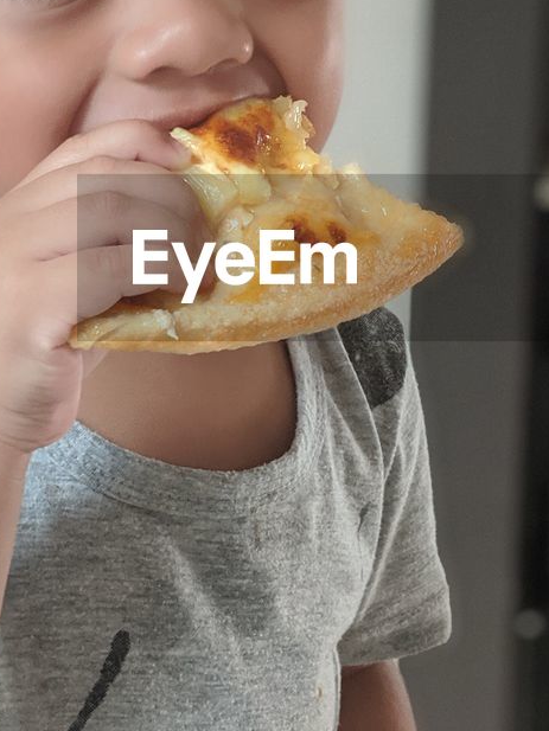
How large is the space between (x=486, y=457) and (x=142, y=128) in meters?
0.86

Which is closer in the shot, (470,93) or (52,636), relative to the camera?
(52,636)

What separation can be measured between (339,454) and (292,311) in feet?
0.42

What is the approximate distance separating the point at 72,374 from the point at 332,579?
131 millimetres

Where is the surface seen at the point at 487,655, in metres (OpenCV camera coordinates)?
(0.17, 0.23, 1.12)

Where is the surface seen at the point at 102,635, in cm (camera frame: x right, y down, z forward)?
(-4, 7, 34)

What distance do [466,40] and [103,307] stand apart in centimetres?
86

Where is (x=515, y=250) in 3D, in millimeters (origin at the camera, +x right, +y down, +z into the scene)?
(179, -86, 1019)

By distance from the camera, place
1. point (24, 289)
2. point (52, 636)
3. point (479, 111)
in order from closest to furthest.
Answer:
point (24, 289) → point (52, 636) → point (479, 111)

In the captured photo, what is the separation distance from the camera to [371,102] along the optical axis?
990 mm

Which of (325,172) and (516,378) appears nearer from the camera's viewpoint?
(325,172)

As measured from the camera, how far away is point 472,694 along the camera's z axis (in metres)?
1.13

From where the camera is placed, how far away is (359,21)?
1075 mm

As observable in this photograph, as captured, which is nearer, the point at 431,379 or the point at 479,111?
the point at 431,379

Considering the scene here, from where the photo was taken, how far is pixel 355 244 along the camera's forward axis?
0.24m

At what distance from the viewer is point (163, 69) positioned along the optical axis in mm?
257

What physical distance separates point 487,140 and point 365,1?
0.15 m

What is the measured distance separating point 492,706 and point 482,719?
2 cm

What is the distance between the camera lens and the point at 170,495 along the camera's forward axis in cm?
34

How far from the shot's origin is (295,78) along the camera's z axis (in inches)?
11.4

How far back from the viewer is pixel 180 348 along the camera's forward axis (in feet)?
0.77

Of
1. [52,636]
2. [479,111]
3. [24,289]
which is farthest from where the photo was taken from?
[479,111]

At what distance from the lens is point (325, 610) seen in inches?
14.4
